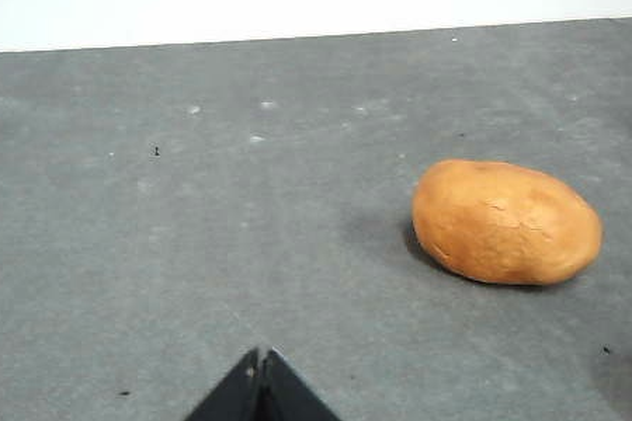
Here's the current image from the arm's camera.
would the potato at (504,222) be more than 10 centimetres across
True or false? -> false
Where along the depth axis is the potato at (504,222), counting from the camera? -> around 31 centimetres
